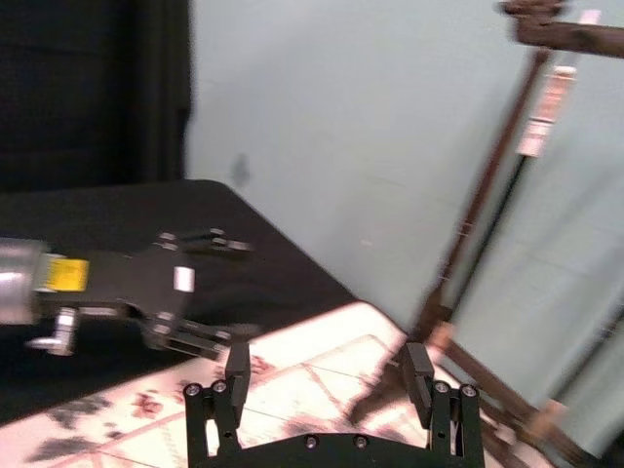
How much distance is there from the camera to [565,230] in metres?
0.444

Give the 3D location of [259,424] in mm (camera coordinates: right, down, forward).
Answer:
(-44, 167, 334)

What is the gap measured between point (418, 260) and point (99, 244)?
45.3 cm

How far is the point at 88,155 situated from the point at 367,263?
2.266 feet

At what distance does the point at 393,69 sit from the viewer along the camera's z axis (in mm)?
513

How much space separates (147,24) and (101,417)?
2.566 ft

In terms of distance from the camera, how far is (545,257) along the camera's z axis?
46.7cm

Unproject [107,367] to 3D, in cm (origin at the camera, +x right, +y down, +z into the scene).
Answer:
(-18.9, 12.4, 35.6)

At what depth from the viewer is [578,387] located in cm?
33.4

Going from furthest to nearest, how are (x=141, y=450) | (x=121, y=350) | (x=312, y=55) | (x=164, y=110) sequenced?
(x=164, y=110)
(x=312, y=55)
(x=121, y=350)
(x=141, y=450)

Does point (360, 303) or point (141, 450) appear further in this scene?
point (360, 303)

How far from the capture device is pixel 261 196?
0.837 m

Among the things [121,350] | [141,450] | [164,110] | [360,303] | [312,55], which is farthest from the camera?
[164,110]

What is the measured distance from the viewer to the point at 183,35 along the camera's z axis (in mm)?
835

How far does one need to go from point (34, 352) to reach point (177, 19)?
0.731m

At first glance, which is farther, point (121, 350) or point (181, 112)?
point (181, 112)

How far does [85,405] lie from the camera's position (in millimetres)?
320

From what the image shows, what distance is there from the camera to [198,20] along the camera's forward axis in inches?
33.98

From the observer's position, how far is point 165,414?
1.061 feet

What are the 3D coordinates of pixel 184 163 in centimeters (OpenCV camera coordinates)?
(-32.9, -18.7, 100.9)

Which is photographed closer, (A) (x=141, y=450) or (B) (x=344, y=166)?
(A) (x=141, y=450)

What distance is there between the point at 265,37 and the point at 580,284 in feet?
2.061

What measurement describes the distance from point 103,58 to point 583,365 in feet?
3.135
